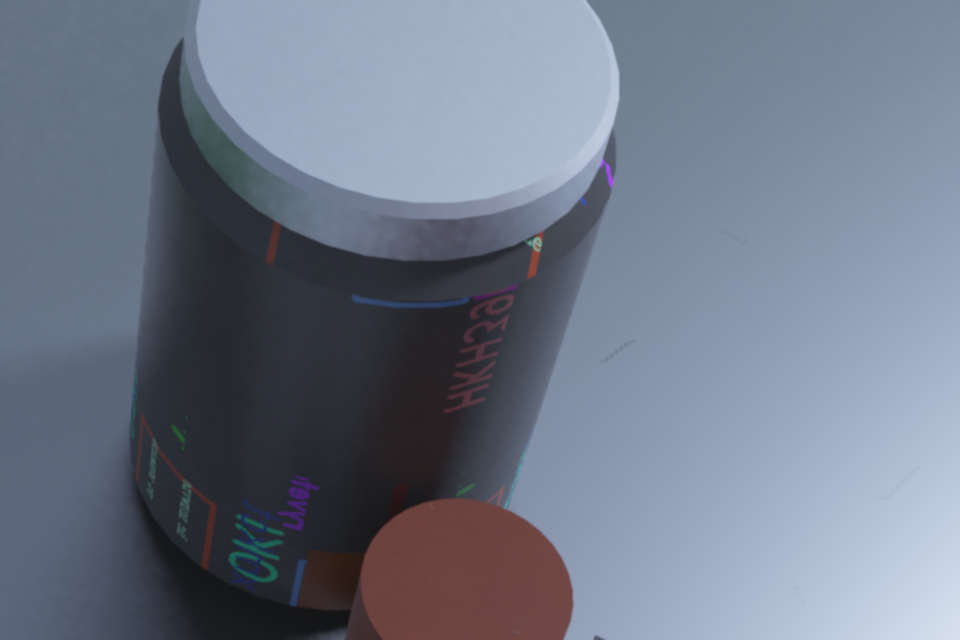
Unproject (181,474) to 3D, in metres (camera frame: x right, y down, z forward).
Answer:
(-0.061, 0.032, 0.454)

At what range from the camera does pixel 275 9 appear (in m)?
0.402

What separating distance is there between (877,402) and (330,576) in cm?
15.4

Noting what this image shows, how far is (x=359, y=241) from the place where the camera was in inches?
15.12

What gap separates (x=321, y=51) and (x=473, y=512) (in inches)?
3.93

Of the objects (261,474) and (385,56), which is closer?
(385,56)

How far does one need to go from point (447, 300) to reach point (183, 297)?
56 millimetres

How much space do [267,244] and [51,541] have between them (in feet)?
0.386

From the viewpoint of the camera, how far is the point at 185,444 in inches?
17.56

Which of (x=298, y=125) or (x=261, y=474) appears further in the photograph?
(x=261, y=474)

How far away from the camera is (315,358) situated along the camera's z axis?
40.5cm

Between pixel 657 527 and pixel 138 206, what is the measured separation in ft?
0.485

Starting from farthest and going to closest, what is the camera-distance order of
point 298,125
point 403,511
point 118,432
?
point 118,432, point 403,511, point 298,125

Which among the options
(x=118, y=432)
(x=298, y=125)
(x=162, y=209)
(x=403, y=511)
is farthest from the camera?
(x=118, y=432)

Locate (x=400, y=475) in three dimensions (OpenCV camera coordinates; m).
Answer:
(-0.016, 0.030, 0.434)

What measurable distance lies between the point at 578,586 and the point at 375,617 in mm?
82

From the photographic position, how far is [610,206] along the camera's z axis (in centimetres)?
56.6

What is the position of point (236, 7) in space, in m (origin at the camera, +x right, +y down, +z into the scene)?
(-0.044, -0.056, 0.401)

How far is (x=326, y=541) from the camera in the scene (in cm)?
45.0

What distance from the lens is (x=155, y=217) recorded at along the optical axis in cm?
42.1

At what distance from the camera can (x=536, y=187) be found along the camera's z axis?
0.387m

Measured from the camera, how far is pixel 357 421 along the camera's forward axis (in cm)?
41.8
